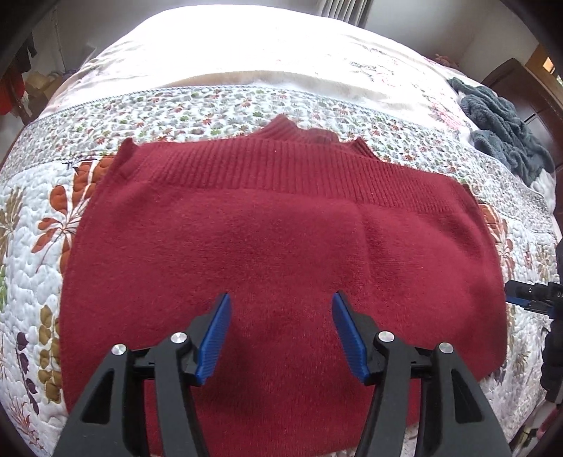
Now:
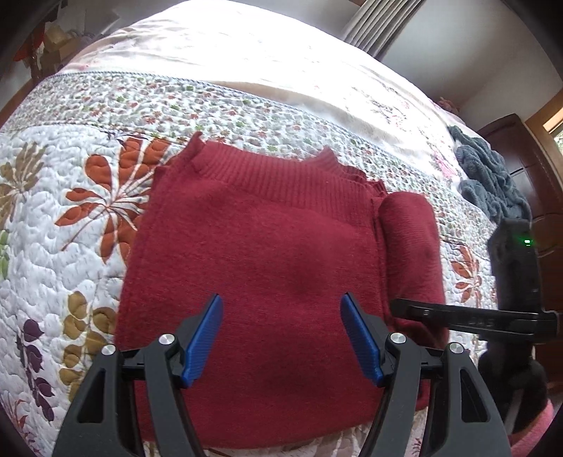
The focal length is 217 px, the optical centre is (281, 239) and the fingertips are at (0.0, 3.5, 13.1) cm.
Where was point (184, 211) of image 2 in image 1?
[108, 219]
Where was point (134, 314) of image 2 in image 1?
[70, 320]
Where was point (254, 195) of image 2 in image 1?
[179, 187]
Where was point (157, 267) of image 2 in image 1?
[84, 276]
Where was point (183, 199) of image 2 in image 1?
[107, 208]
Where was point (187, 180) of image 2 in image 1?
[114, 189]
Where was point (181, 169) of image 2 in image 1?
[108, 180]
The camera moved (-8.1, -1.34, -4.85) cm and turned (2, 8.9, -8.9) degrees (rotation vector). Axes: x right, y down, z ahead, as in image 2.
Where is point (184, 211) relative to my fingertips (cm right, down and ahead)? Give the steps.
In image 1: (108, 219)
Lens distortion: too large to triangulate
Depth by eye: about 17.0 cm
Right of the camera: about -8.2 cm
Down from the camera: about -2.4 cm
From the fingertips = (right, down, depth) - fingertips = (-8.2, -2.4, 17.0) - (0.0, 3.5, 13.1) = (-8.2, -5.9, 3.9) cm
Between the fingers? no
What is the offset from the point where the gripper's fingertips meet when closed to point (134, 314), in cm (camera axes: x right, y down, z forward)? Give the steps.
In image 1: (70, 320)
Lens distortion: too large to triangulate
Depth by eye: about 11.9 cm
Right of the camera: about -10.3 cm
Down from the camera: about 5.2 cm
From the fingertips = (right, down, depth) - fingertips = (-10.3, 5.2, 11.9) - (0.0, 3.5, 13.1) = (-10.3, 1.7, -1.2) cm
Between the fingers? no
